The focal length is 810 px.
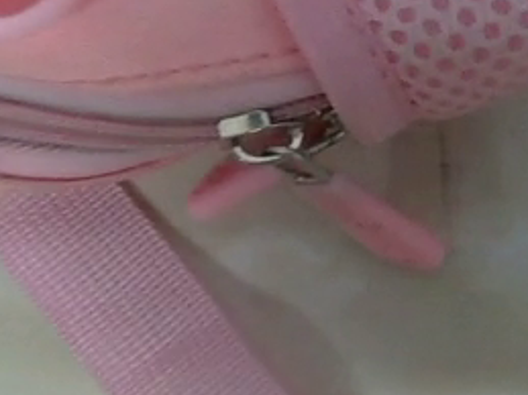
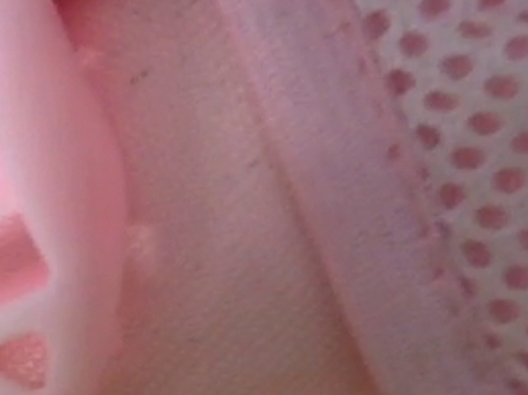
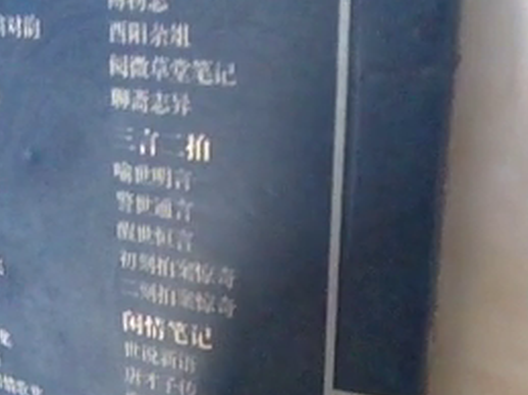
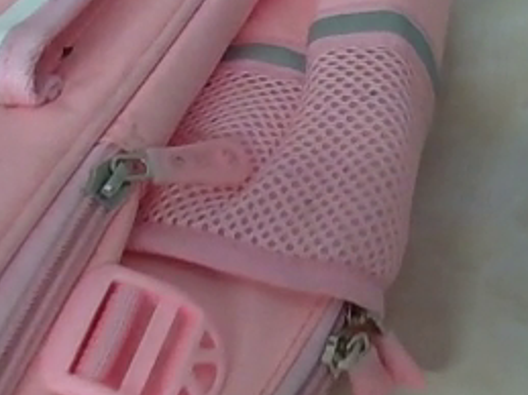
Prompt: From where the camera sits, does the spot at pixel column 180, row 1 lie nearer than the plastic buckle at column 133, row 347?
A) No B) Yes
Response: A

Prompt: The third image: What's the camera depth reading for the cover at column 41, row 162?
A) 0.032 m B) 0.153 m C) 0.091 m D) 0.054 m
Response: C

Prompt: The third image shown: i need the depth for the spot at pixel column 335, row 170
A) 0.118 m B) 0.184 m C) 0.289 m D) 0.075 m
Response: D

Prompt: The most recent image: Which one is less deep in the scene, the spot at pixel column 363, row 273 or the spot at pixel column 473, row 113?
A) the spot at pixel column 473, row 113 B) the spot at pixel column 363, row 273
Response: B

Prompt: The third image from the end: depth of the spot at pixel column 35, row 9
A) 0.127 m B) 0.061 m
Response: B

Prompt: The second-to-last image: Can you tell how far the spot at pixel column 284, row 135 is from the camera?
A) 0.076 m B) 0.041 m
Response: A

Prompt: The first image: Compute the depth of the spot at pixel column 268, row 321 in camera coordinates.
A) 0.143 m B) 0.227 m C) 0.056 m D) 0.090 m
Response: A

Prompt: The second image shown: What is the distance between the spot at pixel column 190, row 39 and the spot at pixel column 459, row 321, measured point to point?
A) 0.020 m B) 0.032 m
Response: B

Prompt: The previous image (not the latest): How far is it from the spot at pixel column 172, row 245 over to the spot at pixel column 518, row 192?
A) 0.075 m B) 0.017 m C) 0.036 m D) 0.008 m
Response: C

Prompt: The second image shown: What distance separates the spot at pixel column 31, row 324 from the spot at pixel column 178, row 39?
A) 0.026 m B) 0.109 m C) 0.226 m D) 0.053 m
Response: A

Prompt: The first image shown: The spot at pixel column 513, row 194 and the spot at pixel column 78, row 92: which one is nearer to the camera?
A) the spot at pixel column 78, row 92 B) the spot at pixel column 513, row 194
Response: A

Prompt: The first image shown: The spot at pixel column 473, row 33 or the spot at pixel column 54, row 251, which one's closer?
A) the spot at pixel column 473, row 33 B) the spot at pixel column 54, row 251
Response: A

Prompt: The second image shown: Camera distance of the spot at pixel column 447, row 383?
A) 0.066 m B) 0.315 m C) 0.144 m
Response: A

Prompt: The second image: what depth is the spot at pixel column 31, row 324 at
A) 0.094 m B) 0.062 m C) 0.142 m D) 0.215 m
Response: B

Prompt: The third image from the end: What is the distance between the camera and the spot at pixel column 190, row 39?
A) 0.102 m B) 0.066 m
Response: B

